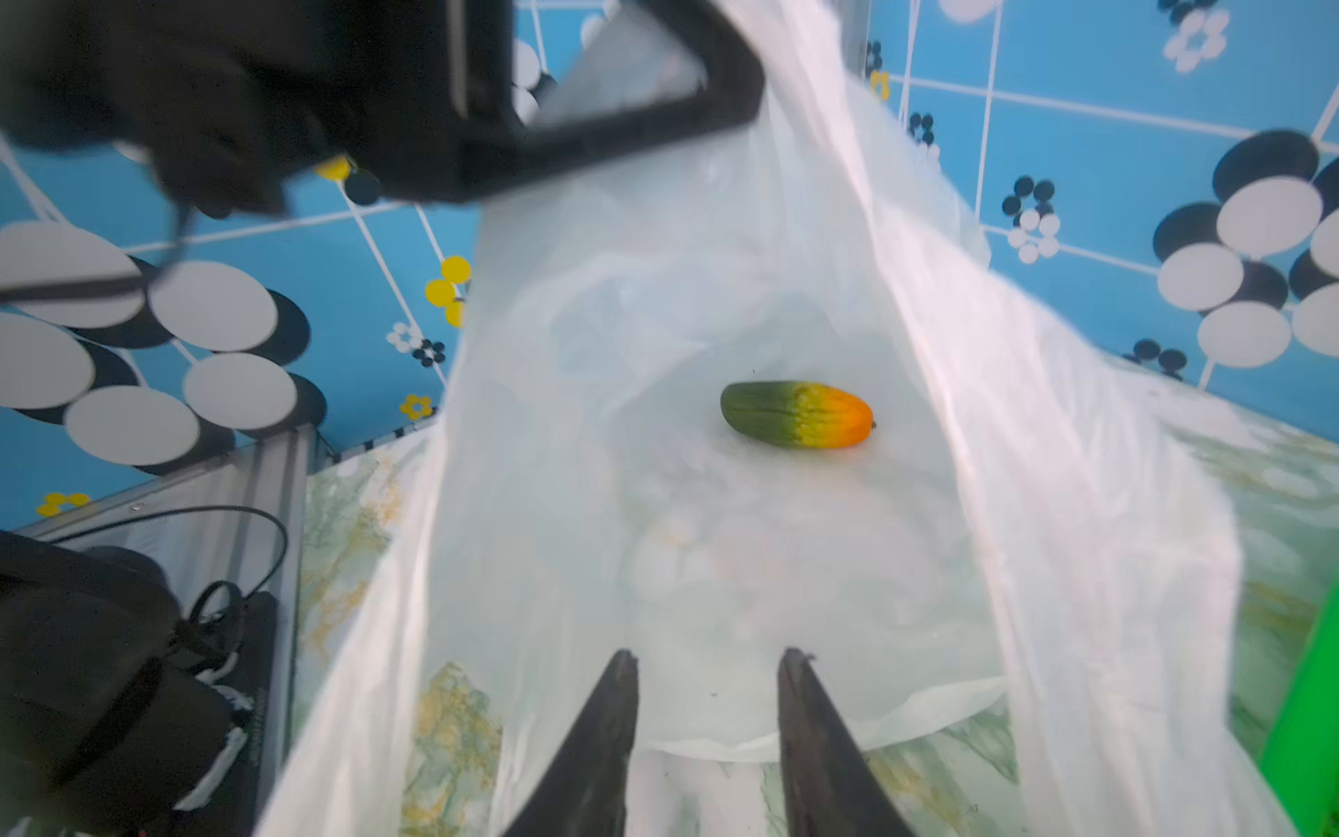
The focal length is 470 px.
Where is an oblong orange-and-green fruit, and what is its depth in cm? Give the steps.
Position in the image: (788, 413)
Edges: (722, 412), (873, 416)
Apparent size = √((873 − 722)² + (416 − 412)²) = 151 px
Physical size ≈ 12.3 cm
Depth = focal length × physical size ÷ apparent size = 470 × 12.3 ÷ 151 = 38.3 cm
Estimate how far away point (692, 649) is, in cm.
29.0
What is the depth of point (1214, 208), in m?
0.397
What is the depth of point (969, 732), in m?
0.247
